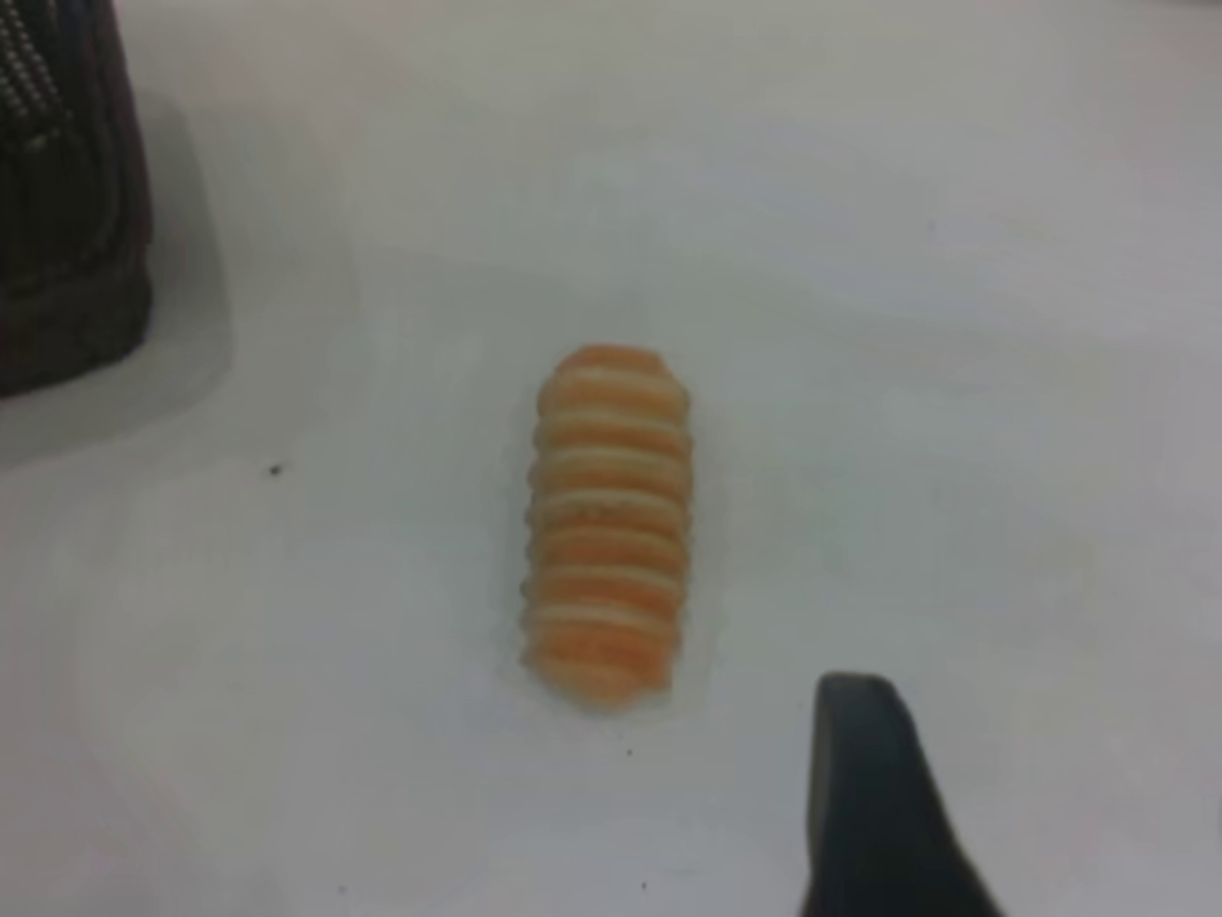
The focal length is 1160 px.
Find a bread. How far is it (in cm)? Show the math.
Position in the image: (604, 591)
Edges: (530, 521), (686, 531)
Size in the image = √((686 - 530)² + (531 - 521)²) = 156 px
Actual size ≈ 5.9 cm
Depth = focal length · actual size / size in the image = 1160 · 5.9 / 156 = 43.9 cm
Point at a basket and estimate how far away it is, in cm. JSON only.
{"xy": [96, 266], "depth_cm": 46.3}
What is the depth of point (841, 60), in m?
0.587
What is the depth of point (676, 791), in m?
0.422
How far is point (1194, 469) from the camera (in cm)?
47.6
